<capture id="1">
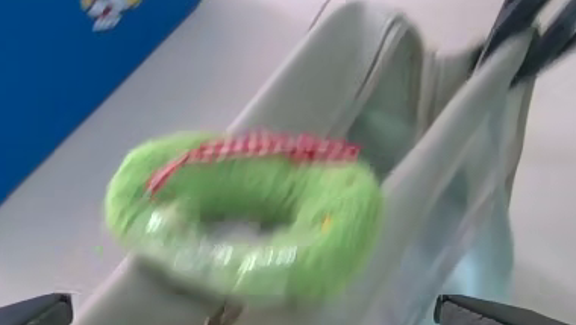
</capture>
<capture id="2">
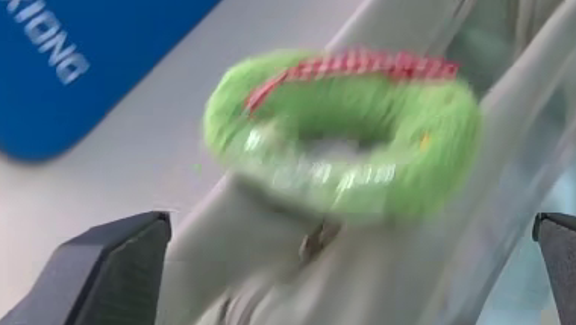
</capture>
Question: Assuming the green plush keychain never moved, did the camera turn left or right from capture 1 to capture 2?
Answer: left

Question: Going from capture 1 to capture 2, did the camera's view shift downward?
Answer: yes

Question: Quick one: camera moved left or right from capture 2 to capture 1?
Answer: right

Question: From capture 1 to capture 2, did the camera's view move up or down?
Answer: down

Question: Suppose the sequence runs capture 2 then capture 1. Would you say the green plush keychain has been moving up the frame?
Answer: no

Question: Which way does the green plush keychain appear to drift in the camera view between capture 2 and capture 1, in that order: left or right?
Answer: left

